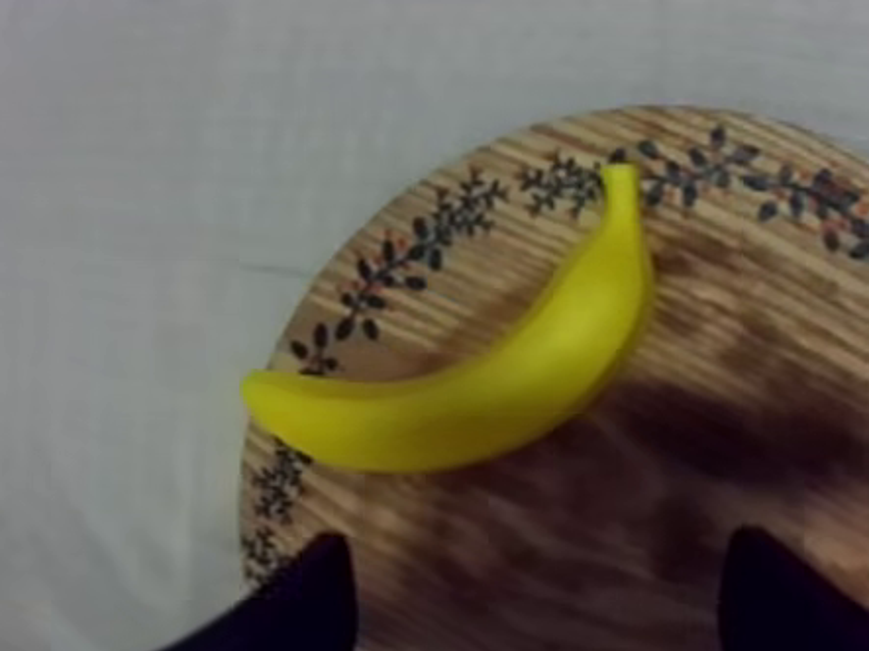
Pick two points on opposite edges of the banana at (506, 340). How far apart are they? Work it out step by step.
Real size: about 14.3 cm
Edges: (311, 454), (648, 258)
Size in the image = sqrt((648 - 311)^2 + (454 - 258)^2) = 390 px
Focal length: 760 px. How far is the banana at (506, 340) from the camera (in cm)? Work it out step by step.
Distance from the camera = focal length * real size / size in the image = 760 * 14.3 / 390 = 27.9 cm
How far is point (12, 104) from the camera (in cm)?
34.0
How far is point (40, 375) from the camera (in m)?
0.359
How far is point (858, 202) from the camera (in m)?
0.251
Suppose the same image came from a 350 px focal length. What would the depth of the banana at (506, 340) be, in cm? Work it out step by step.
Distance from the camera = focal length * real size / size in the image = 350 * 14.3 / 390 = 12.8 cm
